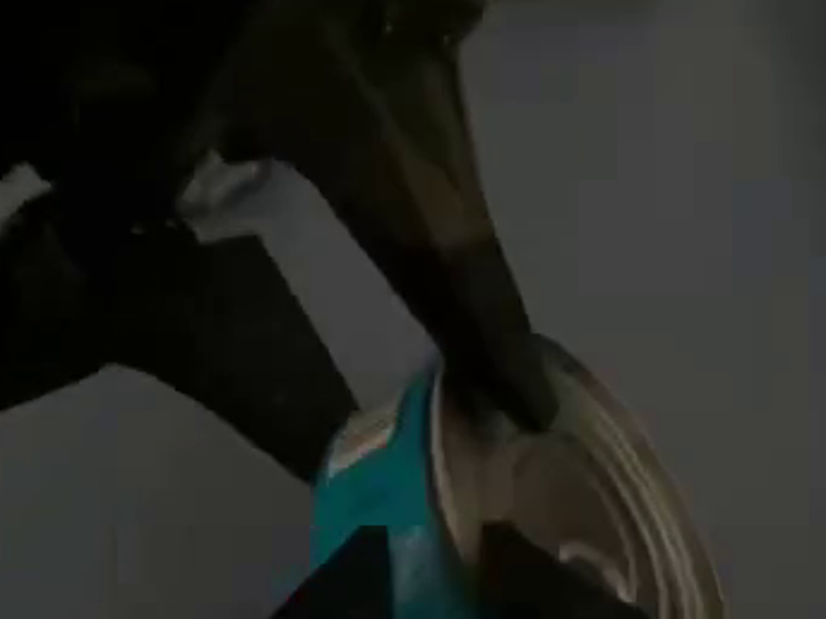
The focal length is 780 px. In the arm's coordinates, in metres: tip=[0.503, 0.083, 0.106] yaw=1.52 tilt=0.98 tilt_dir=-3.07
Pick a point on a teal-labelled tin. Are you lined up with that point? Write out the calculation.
Teal-labelled tin: at (378, 493)
Spot straight below the gripper: (430, 558)
Gap right in the picture ≈ -0.007 m
Gap up in the picture ≈ 0.012 m
Picture right, in the arm's axes = (cos(yaw), sin(yaw)) = (cos(1.52), sin(1.52)) = (0.051, 0.999)
Picture up, in the arm's axes = (-sin(yaw), cos(yaw)) = (-0.999, 0.051)
Move = gap right × picture right + gap up × picture up = -0.007 × (0.051, 0.999) + 0.012 × (-0.999, 0.051) = (-0.012, -0.006) m
Goal = tip + move = (0.503, 0.083) + (-0.012, -0.006) = (0.491, 0.077) m
Distance to move = √((-0.012)² + (-0.006)²) = 0.013 m
Lined up (within 0.02 m)? 0.013 < 0.02, so yes
